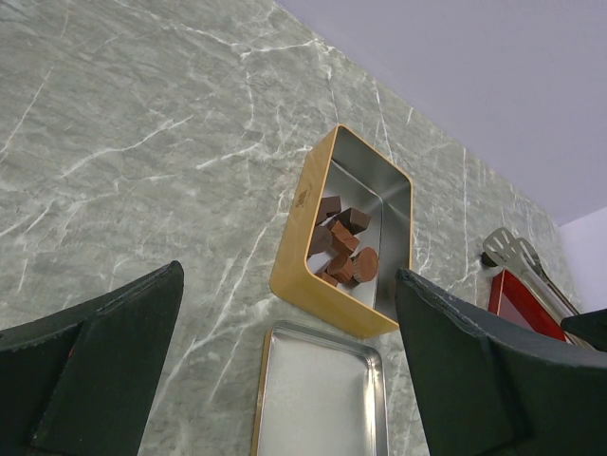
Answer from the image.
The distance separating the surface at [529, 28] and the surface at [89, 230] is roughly 25 inches.
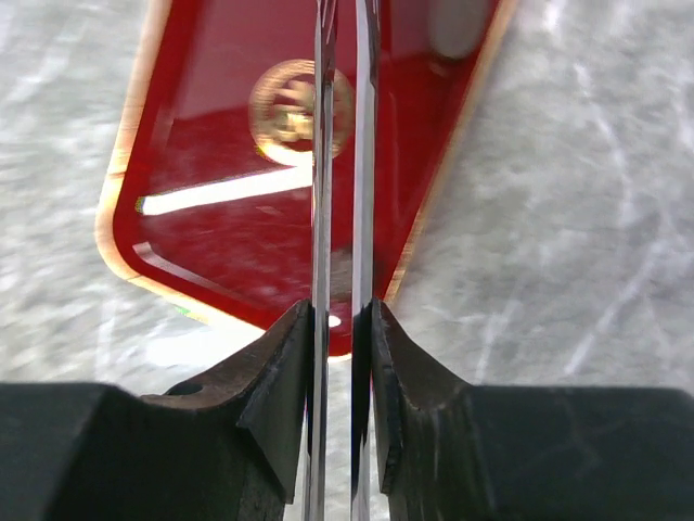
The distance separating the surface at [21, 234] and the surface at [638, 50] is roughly 15 inches.
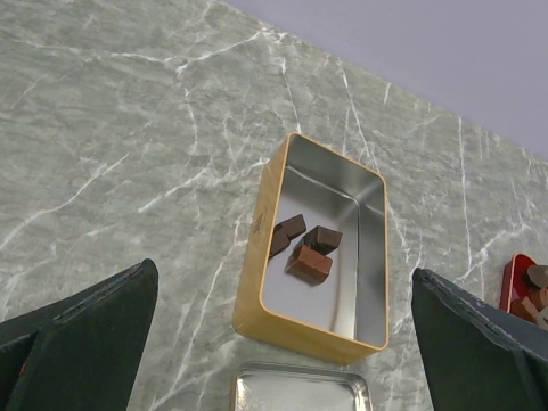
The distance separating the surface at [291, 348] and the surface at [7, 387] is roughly 12 inches.
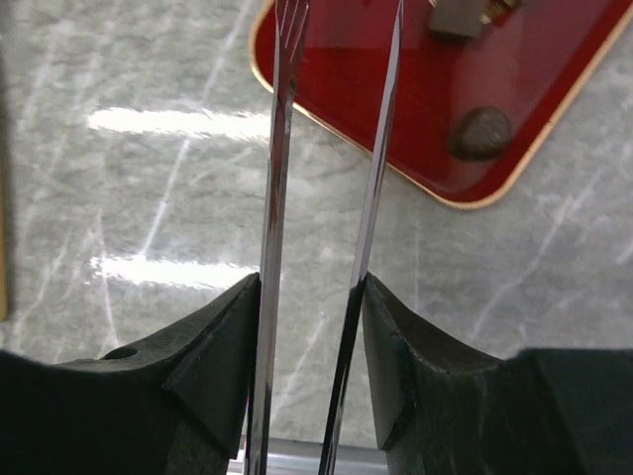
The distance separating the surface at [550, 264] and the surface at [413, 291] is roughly 3 inches.
